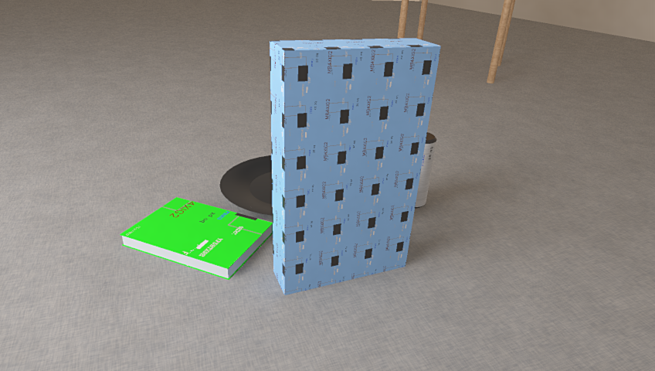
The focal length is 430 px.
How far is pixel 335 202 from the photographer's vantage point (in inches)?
20.96

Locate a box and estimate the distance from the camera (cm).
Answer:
(346, 154), 50.7 cm

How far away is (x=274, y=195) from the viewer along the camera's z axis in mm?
544

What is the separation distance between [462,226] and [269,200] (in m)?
0.343

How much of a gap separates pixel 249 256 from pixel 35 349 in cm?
27.3

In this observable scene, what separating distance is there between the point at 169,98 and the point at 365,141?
99.2cm

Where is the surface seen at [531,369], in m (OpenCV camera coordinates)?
(0.229, 0.206, 0.481)

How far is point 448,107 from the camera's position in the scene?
1.366 m

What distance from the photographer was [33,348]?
0.476 metres

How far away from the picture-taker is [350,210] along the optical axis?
547mm

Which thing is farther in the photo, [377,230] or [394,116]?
[377,230]

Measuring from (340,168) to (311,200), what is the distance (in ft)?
0.168

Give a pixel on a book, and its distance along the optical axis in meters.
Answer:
(199, 236), 0.645 meters

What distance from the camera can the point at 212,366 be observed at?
0.466 metres

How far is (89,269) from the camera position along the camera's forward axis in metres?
0.599

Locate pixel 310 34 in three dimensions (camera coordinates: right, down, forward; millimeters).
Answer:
(-100, -911, 2593)

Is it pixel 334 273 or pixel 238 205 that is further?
pixel 238 205

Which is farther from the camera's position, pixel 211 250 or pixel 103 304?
pixel 211 250

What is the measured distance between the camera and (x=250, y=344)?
1.625ft
